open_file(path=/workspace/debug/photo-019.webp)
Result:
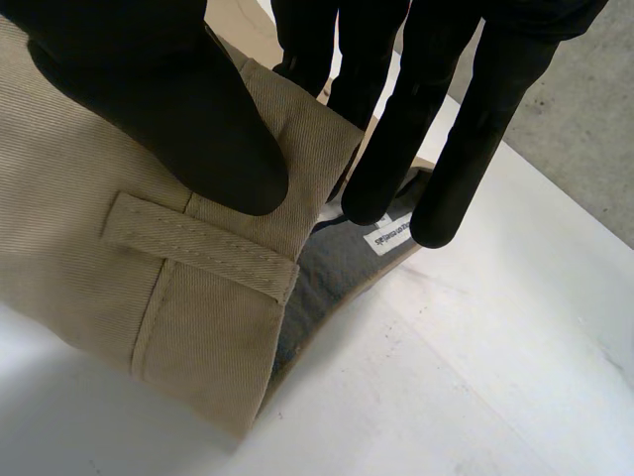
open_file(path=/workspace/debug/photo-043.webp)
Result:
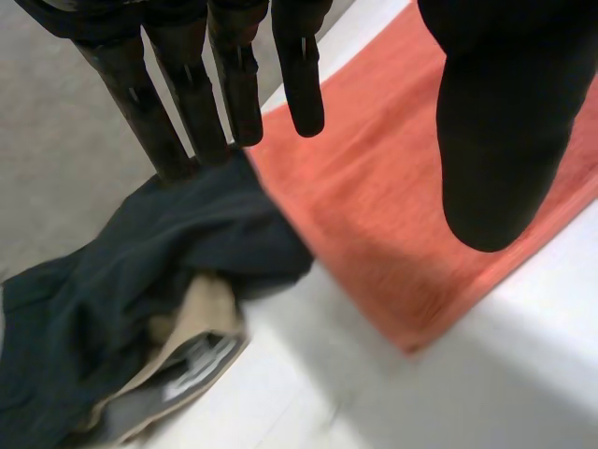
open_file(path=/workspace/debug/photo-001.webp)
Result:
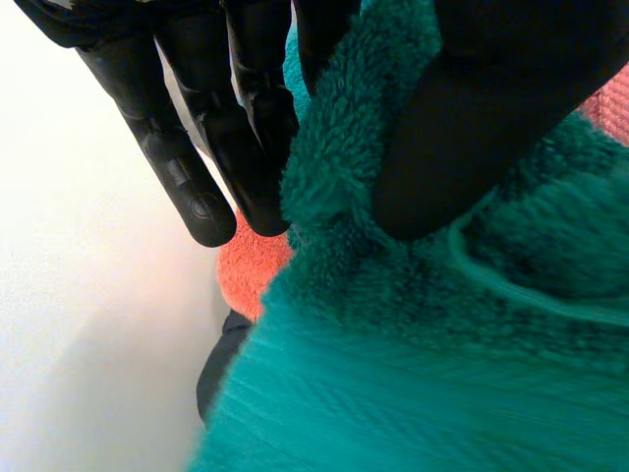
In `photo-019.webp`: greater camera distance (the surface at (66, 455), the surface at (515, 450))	the surface at (515, 450)
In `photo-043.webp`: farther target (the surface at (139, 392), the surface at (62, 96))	the surface at (62, 96)
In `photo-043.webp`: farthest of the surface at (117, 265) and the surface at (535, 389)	the surface at (117, 265)
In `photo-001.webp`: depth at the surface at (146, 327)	43cm
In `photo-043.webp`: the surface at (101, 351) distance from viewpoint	30cm
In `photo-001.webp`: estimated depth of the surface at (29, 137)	41cm
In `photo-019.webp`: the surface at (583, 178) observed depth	61cm
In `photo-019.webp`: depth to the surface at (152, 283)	12cm
